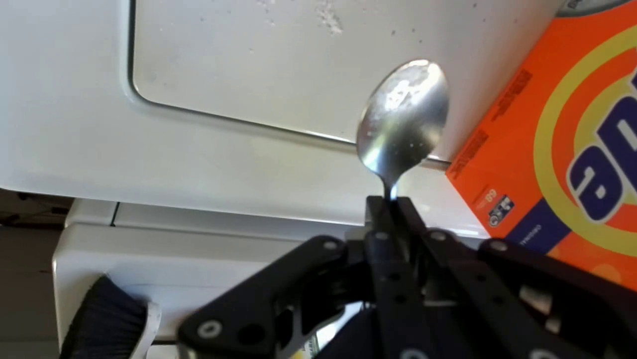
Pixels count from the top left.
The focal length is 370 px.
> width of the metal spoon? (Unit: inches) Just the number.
1.9
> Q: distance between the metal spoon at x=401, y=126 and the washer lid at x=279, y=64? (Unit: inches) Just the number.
5.0
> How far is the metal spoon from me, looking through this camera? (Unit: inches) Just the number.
5.9
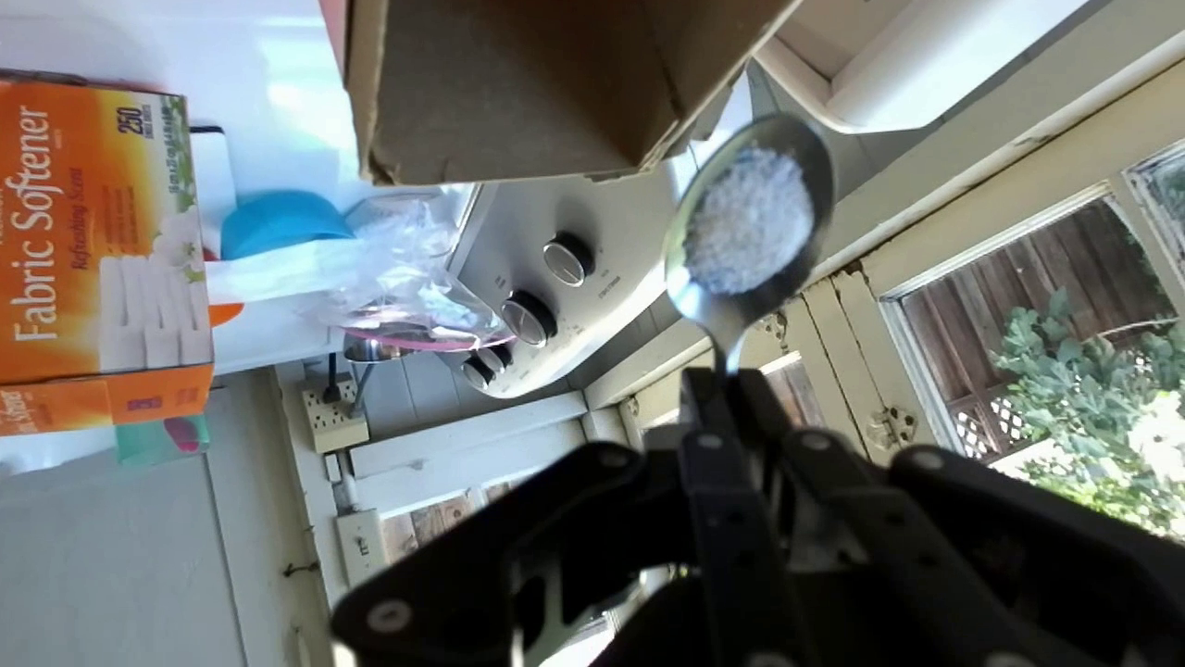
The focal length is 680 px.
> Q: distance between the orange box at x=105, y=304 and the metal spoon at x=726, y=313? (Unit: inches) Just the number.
14.3
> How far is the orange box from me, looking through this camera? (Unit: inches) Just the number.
14.4
